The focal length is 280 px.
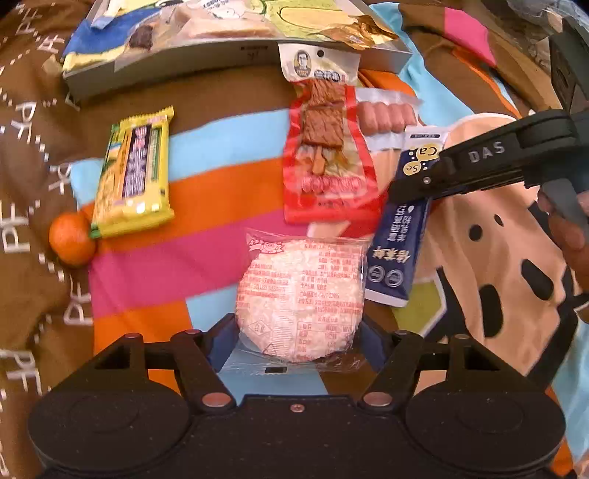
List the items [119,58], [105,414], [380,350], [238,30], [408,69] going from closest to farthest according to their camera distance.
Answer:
[105,414] < [380,350] < [119,58] < [238,30] < [408,69]

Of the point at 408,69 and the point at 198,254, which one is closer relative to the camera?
the point at 198,254

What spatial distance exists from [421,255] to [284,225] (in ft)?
0.359

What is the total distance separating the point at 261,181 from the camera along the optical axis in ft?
0.626

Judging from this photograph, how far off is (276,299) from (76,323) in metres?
0.129

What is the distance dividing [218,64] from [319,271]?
0.191 meters

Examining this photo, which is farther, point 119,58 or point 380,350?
point 119,58

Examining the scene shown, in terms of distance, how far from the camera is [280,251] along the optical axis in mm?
149

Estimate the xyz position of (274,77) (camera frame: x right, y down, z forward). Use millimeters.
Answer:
(-21, -154, 203)

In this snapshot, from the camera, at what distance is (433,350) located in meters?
0.084

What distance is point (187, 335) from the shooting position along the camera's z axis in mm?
97

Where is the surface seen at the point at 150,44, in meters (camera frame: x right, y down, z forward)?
(-0.112, -0.160, 0.140)

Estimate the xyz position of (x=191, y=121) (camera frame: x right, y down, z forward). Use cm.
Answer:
(-8.2, -10.2, 18.3)

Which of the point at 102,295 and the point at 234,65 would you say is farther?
the point at 234,65

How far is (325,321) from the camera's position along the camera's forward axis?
0.131 metres

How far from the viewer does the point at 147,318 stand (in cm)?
14.4

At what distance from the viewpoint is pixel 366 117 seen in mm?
219

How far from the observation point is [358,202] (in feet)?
0.697

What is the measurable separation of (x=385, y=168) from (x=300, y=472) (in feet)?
0.756

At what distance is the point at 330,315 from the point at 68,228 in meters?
0.159

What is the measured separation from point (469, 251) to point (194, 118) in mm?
248

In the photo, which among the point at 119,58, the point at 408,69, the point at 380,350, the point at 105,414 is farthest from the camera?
the point at 408,69

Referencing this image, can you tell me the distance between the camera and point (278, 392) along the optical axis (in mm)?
142
